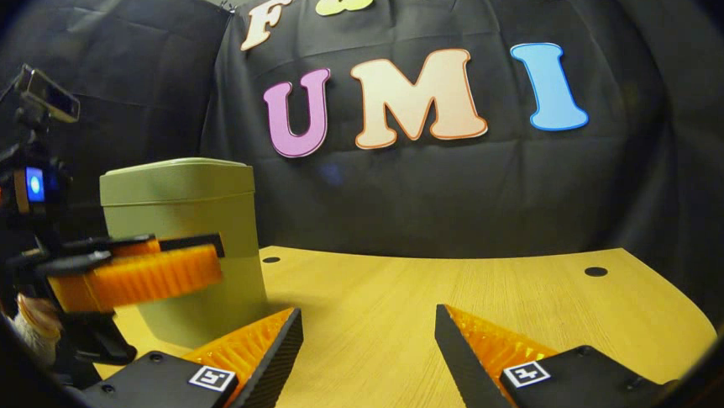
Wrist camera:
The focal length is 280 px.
### How far off is the green bin at 187,206 from whoever took this picture in mm? Format: JSON
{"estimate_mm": 256}

### Who is nearer to the camera, the wooden desk at 419,301 or the point at 334,369? Format: JSON
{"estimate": "point at 334,369"}

### How far is the point at 263,93 from me, looking through this camera in mm? Format: JSON
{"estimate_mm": 922}

### Let me know the depth of the point at 519,94. Use mm. Format: JSON
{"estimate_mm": 542}

### How far is the point at 436,118 from me, looking through this camera in mm? Format: JSON
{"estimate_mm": 656}

### Could you estimate how far the point at 299,259 is from the camera in mm? Format: JSON
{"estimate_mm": 830}

### Looking at this photo, what's the depth of the point at 404,36 in mm? Format: JSON
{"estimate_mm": 659}

### What is the distance between the camera and the point at 473,221 in mm? Format: JSON
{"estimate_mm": 661}

